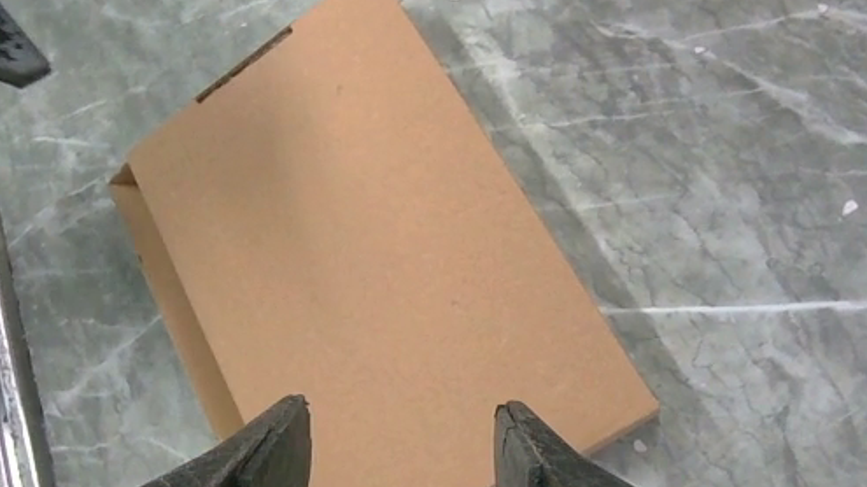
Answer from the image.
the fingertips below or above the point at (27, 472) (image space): Above.
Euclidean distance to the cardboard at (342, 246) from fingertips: 117 millimetres.
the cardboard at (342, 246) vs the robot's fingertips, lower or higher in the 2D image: Higher.
